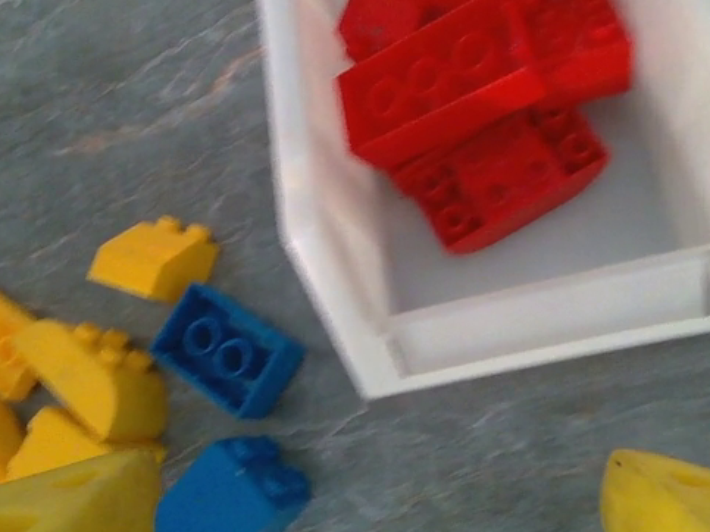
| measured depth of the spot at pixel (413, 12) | 0.208m |
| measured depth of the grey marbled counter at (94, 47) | 0.309m |
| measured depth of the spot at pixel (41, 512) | 0.072m |
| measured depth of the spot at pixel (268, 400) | 0.214m |
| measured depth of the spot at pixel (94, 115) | 0.295m |
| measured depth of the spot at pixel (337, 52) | 0.215m |
